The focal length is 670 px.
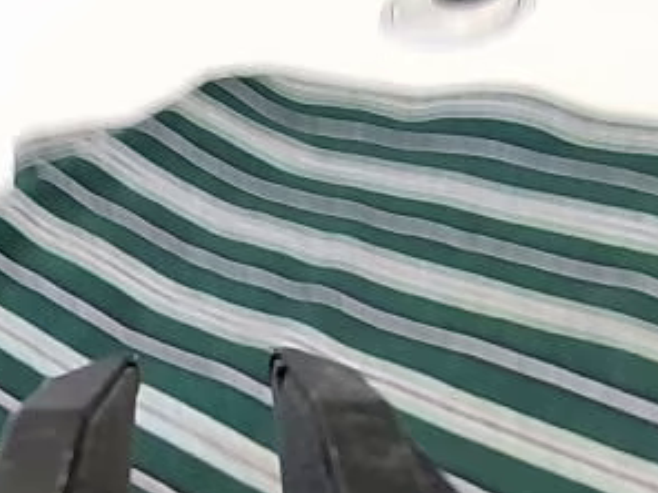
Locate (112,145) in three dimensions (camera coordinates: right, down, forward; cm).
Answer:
(-10.1, -4.7, 30.6)

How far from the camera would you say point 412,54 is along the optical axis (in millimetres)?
319

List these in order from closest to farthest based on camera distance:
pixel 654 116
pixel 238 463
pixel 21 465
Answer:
pixel 21 465 < pixel 238 463 < pixel 654 116

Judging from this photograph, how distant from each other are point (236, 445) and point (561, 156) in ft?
0.515

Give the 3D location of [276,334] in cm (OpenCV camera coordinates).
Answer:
(-1.7, 2.9, 22.2)

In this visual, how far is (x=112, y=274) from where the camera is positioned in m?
0.248

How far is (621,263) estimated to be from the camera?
224 mm

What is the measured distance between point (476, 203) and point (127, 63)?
211 millimetres

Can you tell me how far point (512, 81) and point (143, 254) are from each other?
166mm

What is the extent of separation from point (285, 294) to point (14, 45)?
28.2cm

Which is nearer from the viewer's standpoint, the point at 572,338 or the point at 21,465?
the point at 21,465

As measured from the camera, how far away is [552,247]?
23.2 cm

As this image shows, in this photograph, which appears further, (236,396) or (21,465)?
(236,396)

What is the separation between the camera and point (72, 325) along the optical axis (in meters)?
0.232

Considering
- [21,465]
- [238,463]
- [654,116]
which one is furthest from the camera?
[654,116]

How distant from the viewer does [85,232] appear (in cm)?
26.5

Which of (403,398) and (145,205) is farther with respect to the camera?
(145,205)

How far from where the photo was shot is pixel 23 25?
1.378 feet

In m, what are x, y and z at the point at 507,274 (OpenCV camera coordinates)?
(0.056, 0.009, 0.227)

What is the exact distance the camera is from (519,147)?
26.9 cm

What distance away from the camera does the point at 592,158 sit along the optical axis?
259mm

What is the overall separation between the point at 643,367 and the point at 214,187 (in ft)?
0.544

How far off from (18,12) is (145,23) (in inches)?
4.37
